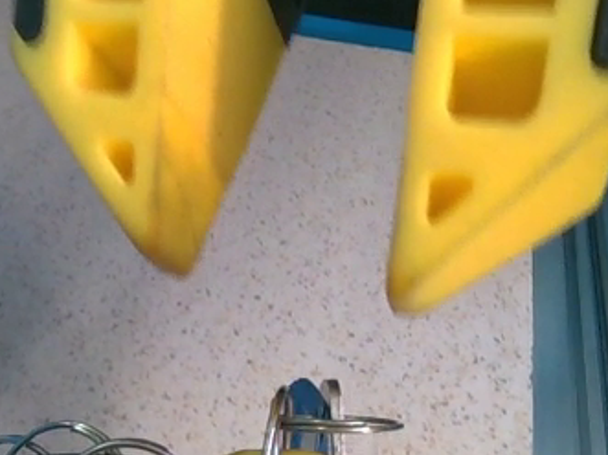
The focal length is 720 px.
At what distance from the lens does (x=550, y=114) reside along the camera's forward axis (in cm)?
8.1

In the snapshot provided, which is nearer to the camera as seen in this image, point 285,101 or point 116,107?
point 116,107

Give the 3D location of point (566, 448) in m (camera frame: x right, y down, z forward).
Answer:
(0.125, 0.106, 0.346)

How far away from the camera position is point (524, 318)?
0.41 meters

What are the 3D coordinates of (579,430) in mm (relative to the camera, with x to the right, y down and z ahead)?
(134, 99, 355)

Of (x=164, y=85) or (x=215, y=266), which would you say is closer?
(x=164, y=85)

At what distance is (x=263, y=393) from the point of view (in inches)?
13.96

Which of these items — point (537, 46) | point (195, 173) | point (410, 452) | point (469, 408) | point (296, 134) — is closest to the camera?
point (537, 46)

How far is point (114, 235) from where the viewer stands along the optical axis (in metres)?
0.44

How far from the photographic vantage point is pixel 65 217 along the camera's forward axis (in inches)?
17.65

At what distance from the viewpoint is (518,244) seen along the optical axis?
0.09 meters

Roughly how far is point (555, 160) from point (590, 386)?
33.1 cm

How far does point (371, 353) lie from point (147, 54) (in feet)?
1.00

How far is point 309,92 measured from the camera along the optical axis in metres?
0.59

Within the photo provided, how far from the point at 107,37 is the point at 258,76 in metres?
0.04

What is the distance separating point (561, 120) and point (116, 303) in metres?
0.34

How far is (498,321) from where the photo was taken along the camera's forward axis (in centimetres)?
40.4

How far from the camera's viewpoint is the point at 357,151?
52.8cm

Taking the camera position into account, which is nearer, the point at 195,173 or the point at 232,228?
the point at 195,173

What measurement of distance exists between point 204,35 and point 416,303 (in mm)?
50

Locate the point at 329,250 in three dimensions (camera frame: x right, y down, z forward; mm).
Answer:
(15, 14, 441)

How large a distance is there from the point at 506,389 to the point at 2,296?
27.6cm

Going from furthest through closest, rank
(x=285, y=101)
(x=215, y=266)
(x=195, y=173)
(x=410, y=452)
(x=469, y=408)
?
(x=285, y=101), (x=215, y=266), (x=469, y=408), (x=410, y=452), (x=195, y=173)
